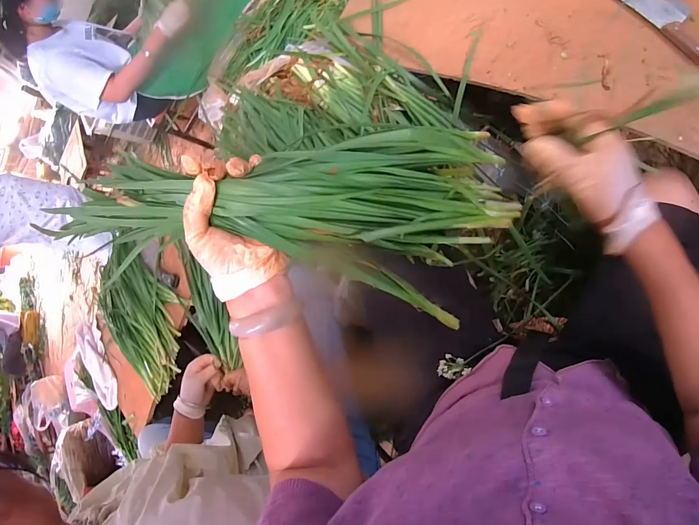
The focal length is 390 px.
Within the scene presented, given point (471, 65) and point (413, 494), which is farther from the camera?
point (471, 65)

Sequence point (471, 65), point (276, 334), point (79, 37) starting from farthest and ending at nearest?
point (79, 37)
point (471, 65)
point (276, 334)

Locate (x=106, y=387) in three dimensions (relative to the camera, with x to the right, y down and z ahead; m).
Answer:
(-0.733, 0.385, 0.975)

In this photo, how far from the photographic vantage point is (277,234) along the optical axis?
1.105ft

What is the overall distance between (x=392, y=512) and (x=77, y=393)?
1.354 m

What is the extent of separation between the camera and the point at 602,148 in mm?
251

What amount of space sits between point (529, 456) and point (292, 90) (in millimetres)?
643

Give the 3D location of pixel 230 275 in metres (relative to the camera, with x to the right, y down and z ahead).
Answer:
(-0.102, 0.012, 0.326)

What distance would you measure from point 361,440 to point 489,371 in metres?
0.375

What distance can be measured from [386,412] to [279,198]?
0.485 meters

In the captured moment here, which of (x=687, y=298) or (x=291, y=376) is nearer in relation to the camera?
(x=687, y=298)

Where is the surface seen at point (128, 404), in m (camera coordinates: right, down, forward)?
(-0.621, 0.404, 0.921)

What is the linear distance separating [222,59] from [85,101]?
1.437 feet

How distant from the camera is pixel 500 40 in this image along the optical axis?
0.484m

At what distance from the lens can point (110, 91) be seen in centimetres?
90.4

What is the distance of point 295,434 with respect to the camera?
33.3 centimetres

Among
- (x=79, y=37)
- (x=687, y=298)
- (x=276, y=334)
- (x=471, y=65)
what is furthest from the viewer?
(x=79, y=37)

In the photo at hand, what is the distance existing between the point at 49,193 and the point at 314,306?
1.286 m

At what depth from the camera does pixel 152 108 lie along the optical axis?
1.121 metres

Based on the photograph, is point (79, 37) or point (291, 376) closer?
point (291, 376)

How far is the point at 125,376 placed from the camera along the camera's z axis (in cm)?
92.8

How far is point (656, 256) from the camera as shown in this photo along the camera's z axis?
0.230m

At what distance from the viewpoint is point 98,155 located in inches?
74.07
